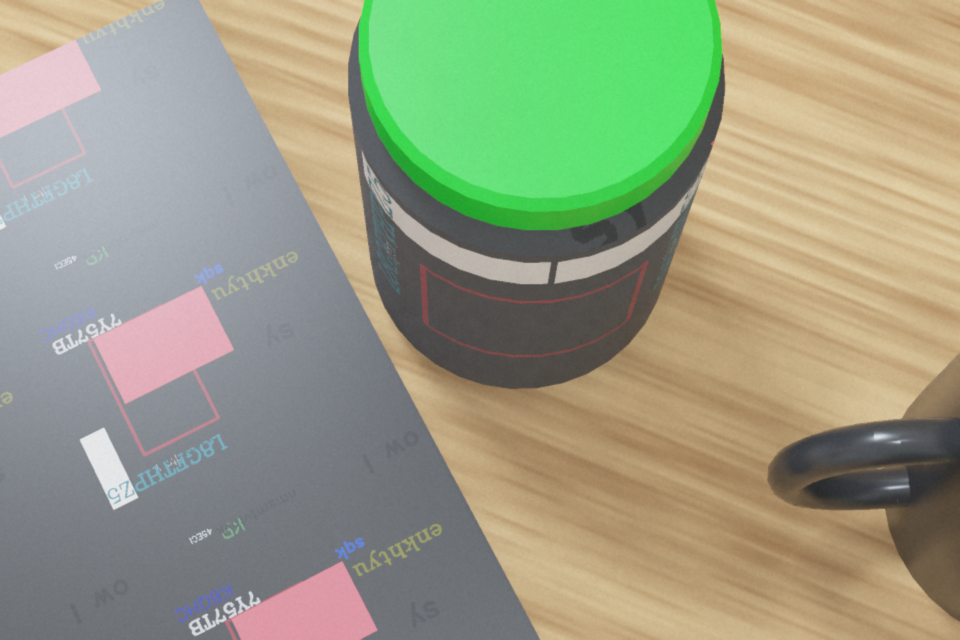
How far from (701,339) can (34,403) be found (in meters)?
0.168

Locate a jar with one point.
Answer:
[529, 171]

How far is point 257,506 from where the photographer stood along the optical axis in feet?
1.541

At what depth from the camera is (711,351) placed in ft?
1.619

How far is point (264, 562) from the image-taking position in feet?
1.528

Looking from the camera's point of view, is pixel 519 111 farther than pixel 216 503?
No

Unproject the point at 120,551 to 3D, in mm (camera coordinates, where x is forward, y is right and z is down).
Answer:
(466, -87, 56)

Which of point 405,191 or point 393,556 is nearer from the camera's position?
point 405,191

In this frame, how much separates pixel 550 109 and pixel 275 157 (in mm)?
144

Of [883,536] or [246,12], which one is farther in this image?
[246,12]

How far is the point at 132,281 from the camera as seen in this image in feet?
1.590

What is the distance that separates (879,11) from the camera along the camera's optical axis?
0.520 metres

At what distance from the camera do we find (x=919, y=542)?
45.9 centimetres

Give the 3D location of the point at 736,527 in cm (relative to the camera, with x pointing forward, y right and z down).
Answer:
(48.1, 6.4, 5.2)

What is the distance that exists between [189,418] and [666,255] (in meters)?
0.128

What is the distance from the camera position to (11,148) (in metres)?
0.494

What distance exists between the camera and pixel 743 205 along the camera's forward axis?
1.655 feet

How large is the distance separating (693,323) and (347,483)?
0.322 ft
